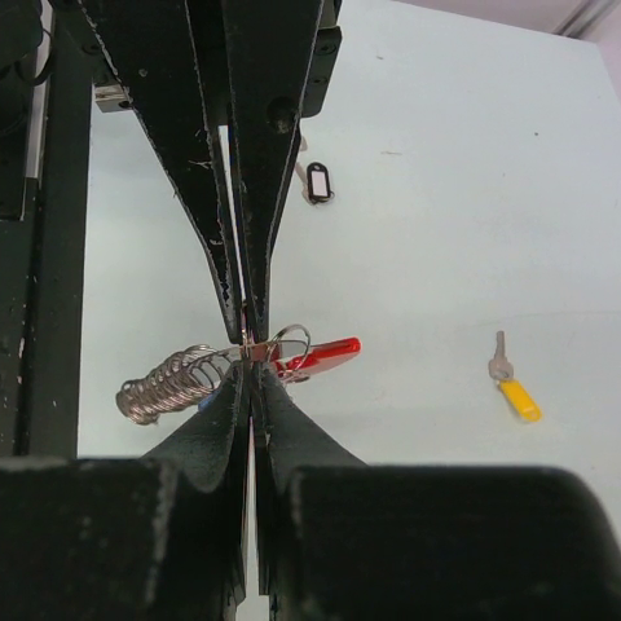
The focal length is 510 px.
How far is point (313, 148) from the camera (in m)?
0.522
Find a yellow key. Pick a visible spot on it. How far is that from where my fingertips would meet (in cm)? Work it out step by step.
Where the fingertips would meet: at (251, 370), depth ~ 14.9 cm
Yellow key: at (512, 388), depth ~ 47.5 cm
Ahead = object depth - fingertip depth = 47.5 - 14.9 = 32.6 cm
Right of the fingertips ~ 24.4 cm
Down from the fingertips ~ 5.4 cm
Distance = sqrt(ahead**2 + right**2 + down**2) = sqrt(32.6**2 + 24.4**2 + 5.4**2) = 41.1 cm
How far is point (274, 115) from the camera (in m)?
0.127
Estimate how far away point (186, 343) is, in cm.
41.7
